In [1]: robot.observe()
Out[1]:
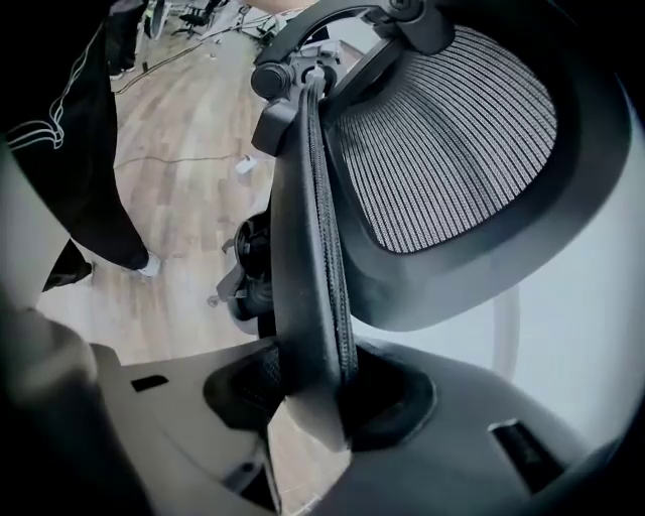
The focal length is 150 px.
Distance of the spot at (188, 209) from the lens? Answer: It's 73.6 centimetres away.
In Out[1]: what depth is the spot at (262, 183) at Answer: The spot at (262, 183) sits about 115.4 centimetres away.
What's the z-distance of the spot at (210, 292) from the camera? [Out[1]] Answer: Somewhere near 79.4 centimetres.
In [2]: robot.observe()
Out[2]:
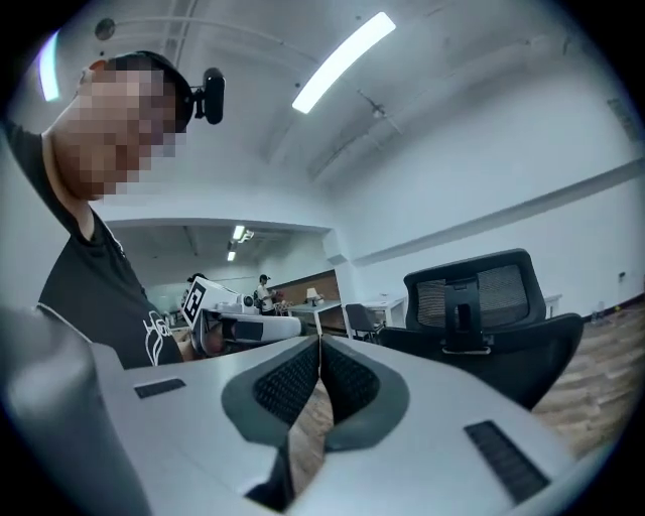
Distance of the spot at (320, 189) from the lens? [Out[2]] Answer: 265.8 centimetres.
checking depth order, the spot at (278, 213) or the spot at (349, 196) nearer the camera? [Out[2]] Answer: The spot at (278, 213) is nearer.
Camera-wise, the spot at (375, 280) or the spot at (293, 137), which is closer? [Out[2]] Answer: It looks like the spot at (293, 137) is nearer.
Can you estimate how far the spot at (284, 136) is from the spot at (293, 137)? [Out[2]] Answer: The distance is about 13.6 centimetres.
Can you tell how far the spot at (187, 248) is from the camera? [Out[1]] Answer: It's roughly 73.3 centimetres from the lens.
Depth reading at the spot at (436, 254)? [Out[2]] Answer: I'd say 164.0 centimetres.
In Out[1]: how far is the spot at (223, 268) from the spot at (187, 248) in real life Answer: They're about 25.4 centimetres apart.
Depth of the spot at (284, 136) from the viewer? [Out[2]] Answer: The spot at (284, 136) sits about 167.1 centimetres away.
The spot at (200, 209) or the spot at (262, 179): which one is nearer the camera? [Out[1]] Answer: It looks like the spot at (200, 209) is nearer.
